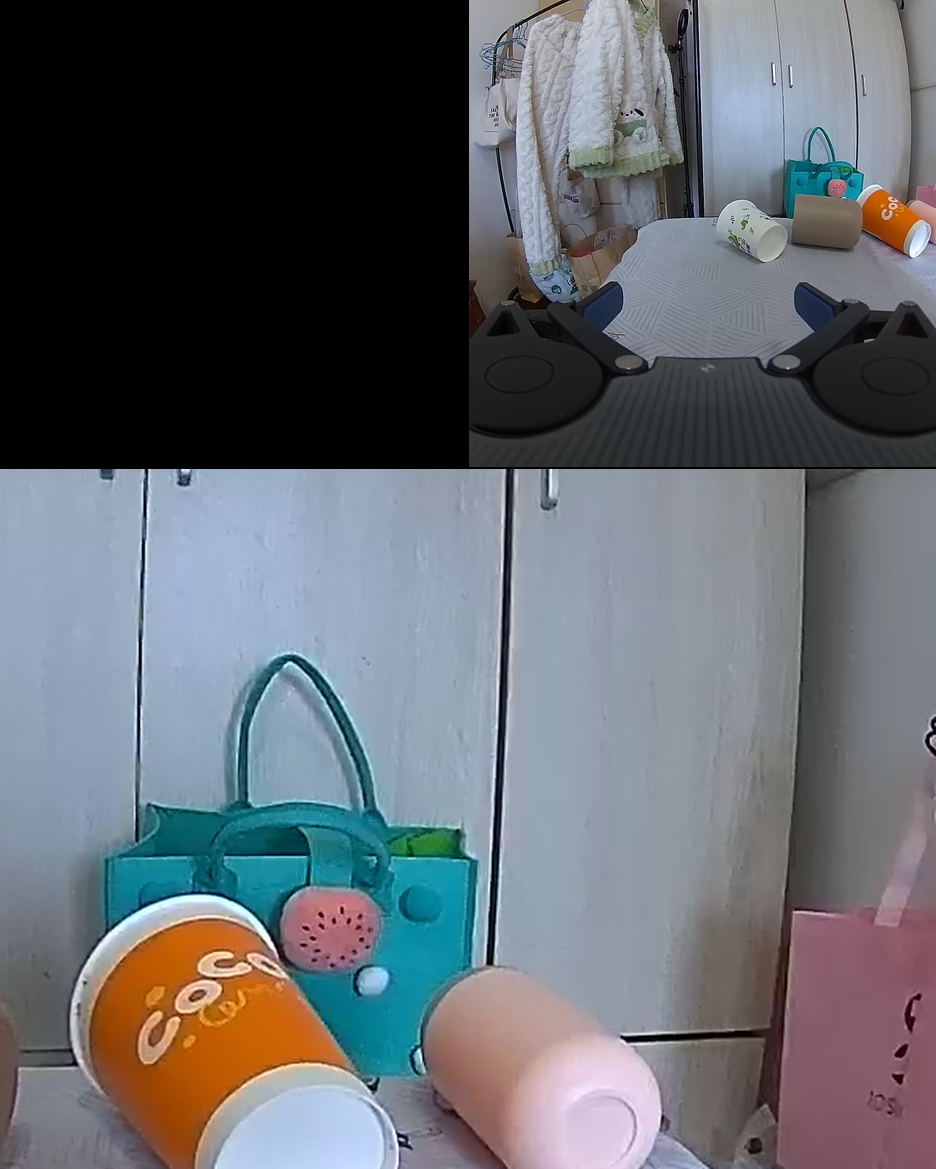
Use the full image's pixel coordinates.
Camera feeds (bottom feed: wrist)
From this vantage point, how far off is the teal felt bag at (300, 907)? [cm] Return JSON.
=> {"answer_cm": 89.4}
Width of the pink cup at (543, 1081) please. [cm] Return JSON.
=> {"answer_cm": 5.6}
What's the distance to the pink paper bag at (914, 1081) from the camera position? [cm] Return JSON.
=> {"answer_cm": 87.2}
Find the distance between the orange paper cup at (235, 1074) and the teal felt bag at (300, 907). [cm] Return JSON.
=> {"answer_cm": 56.2}
